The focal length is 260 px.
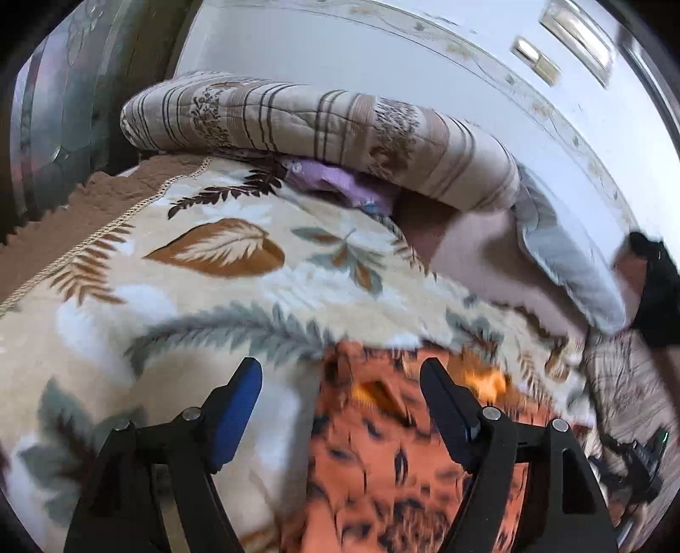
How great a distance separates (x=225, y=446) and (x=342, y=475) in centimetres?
12.7

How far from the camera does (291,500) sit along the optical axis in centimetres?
14.7

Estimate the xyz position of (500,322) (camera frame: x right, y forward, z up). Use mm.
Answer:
(335, 467, -61)

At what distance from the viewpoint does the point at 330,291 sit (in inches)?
12.64

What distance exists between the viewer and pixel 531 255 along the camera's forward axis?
0.41 m

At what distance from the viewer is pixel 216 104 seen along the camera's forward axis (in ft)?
0.92

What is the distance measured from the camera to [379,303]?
0.35m

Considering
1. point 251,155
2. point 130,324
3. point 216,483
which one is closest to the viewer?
point 216,483

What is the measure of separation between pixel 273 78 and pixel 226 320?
0.77m

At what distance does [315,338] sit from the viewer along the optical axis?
26.4cm

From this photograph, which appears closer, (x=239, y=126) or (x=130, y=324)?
(x=130, y=324)

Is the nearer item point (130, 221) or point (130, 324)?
point (130, 324)

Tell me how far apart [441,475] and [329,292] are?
0.24 meters

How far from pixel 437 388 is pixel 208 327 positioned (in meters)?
0.20

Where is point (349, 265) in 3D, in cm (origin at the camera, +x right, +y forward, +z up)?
(1.5, 37.4, 4.0)

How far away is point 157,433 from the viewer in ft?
0.20

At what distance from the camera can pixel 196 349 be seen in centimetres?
19.9
